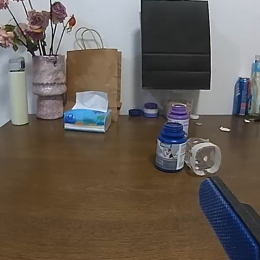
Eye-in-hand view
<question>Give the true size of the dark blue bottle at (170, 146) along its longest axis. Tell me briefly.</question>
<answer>About 10.7 cm, I think.</answer>
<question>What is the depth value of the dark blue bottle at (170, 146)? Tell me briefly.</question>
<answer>Close to 48.6 cm.</answer>
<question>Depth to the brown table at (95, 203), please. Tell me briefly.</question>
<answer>Depth: 39.5 cm.</answer>
